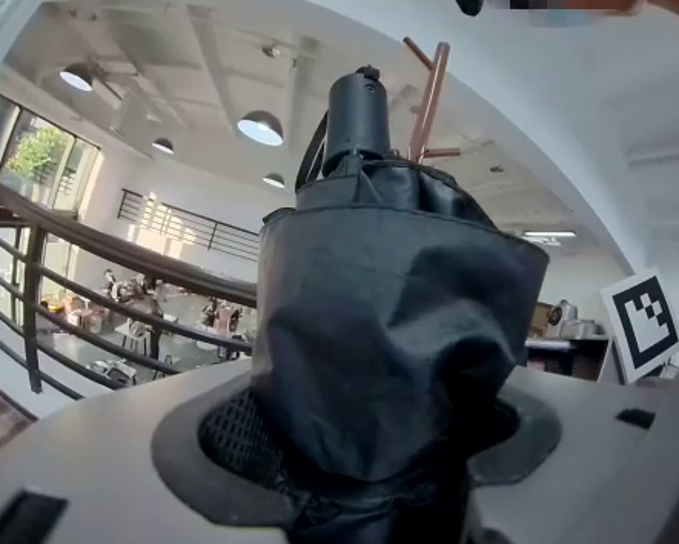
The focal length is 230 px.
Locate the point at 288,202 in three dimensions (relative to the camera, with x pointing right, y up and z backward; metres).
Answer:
(-1.463, 1.934, -6.254)

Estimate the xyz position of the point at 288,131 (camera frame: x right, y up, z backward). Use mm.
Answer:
(-1239, 3196, -4717)

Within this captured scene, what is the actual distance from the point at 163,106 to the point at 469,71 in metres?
5.887

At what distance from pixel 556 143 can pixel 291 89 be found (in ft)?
12.432

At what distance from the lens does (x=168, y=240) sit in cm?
538.2

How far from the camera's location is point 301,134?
4.878 meters

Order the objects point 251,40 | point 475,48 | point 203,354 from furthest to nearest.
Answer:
point 203,354 > point 251,40 > point 475,48

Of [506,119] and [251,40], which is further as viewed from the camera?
[251,40]

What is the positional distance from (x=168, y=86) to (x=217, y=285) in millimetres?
5212

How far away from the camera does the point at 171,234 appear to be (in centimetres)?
537.8

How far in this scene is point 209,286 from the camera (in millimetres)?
801

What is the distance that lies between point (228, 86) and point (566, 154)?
513.2 centimetres

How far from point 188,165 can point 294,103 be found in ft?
10.615

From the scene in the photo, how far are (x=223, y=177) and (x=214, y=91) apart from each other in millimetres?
2376

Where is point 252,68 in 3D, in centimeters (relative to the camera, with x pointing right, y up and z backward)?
(-148.3, 320.9, -281.2)

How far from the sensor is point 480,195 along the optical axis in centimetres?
483.2

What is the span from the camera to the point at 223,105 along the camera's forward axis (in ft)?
12.335

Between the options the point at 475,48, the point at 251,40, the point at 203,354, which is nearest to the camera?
the point at 475,48

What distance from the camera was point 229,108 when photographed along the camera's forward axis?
3.911 meters

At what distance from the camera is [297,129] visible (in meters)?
4.696

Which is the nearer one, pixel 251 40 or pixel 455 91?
pixel 455 91

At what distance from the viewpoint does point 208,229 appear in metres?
5.728

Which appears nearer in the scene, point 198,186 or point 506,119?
point 506,119
